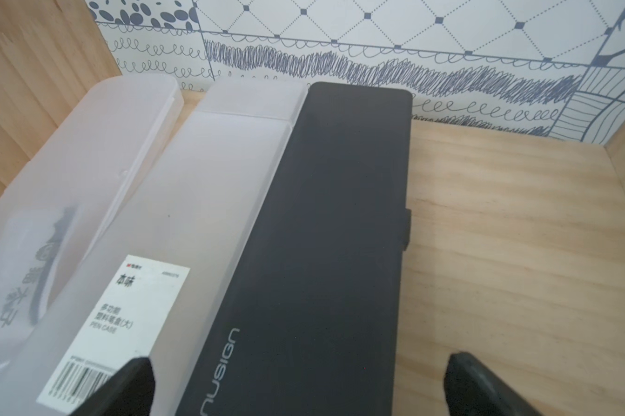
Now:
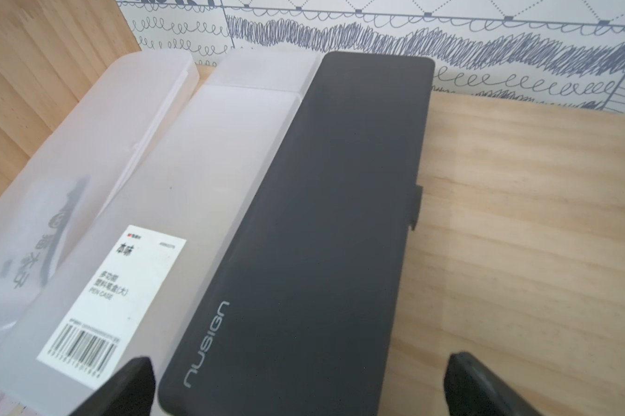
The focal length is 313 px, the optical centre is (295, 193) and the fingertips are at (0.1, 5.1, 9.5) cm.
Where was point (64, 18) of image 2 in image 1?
[45, 42]
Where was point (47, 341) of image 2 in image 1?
[47, 381]
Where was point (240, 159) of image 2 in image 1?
[237, 186]
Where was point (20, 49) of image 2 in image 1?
out of view
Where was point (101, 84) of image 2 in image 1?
[82, 109]
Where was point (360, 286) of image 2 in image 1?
[364, 305]
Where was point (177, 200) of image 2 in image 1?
[176, 228]
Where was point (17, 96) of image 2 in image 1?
out of view
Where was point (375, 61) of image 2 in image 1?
[359, 93]
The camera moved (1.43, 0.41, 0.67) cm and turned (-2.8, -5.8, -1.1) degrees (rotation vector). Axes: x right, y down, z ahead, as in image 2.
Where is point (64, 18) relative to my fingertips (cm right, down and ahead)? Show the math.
Same point in image 1: (45, 42)
Lens distortion: small
Corrected for the turn = (45, 42) rotated by (2.8, 5.8, 1.1) degrees = (91, 30)
Disparity in x = 91 - 64 = 27 px
Pixels from centre = 91 - 295 = -204 px
Depth = (focal length × move right - pixels from centre × move ahead) / disparity = (313 × 1.43 - (-204) × 0.67) / 27 = (447.59 - (-136.68)) / 27 = 584.27 / 27 = 21.6 cm
Right of the camera ≈ -16.0 cm
Down from the camera ≈ -11.2 cm
From the fingertips = (right, down, depth) - fingertips = (-16.0, -11.2, 21.6) - (0.1, 5.1, 9.5) = (-16.1, -16.3, 12.1) cm
Between the fingers? no
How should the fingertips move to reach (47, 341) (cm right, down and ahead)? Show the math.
Same point in image 1: (47, 381)
Lens distortion: small
Corrected for the turn = (47, 381) rotated by (2.8, 5.8, 1.1) degrees = (97, 345)
Disparity in x = 97 - 47 = 50 px
Pixels from centre = 97 - 295 = -198 px
Depth = (focal length × move right - pixels from centre × move ahead) / disparity = (313 × 1.43 - (-198) × 0.67) / 50 = (447.59 - (-132.66)) / 50 = 580.25 / 50 = 11.6 cm
Right of the camera ≈ -9.2 cm
Down from the camera ≈ 5.2 cm
From the fingertips = (right, down, depth) - fingertips = (-9.2, 5.2, 11.6) - (0.1, 5.1, 9.5) = (-9.3, 0.1, 2.1) cm
Between the fingers? no
